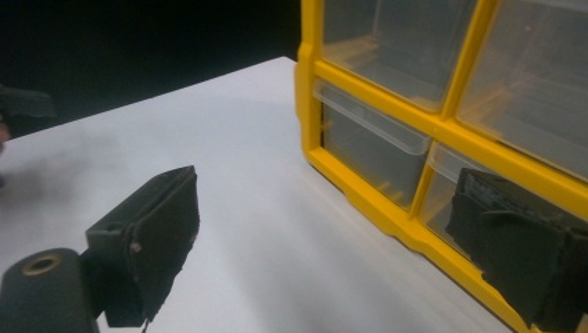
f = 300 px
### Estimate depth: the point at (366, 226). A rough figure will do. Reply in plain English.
From the look of it, the point at (366, 226) is 27 cm from the camera.

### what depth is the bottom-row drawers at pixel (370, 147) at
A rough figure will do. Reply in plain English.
The depth of the bottom-row drawers at pixel (370, 147) is 25 cm.

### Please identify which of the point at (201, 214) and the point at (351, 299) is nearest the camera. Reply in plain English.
The point at (201, 214) and the point at (351, 299) differ in depth, and the closer of them is the point at (351, 299).

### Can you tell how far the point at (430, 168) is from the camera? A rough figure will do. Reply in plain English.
The camera depth at the point at (430, 168) is 21 cm.

